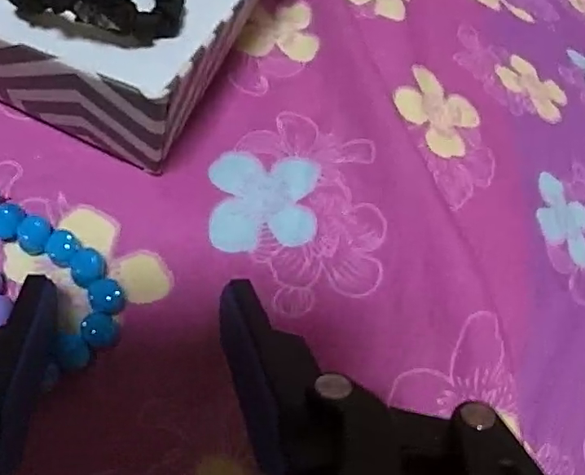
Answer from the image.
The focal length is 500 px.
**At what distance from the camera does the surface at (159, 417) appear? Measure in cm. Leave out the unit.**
11.8

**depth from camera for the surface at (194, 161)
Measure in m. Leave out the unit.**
0.150

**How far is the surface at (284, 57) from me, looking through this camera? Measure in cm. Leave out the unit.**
17.8

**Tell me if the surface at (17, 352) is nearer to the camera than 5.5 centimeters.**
No.

